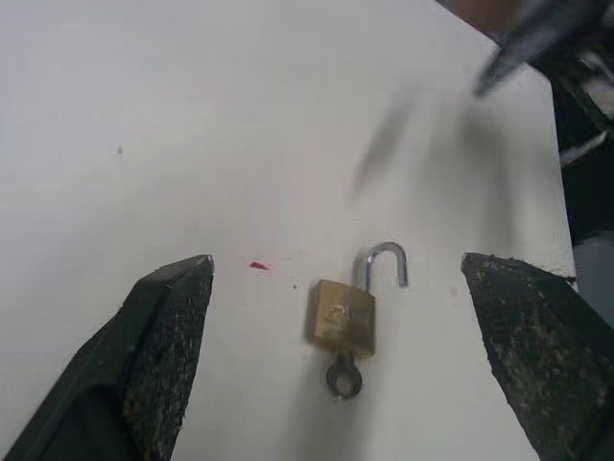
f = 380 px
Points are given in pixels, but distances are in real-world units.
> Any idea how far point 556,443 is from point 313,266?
0.10 meters
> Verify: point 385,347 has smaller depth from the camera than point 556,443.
no
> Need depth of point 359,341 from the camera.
0.14 meters
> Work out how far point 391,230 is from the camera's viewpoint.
0.19 meters
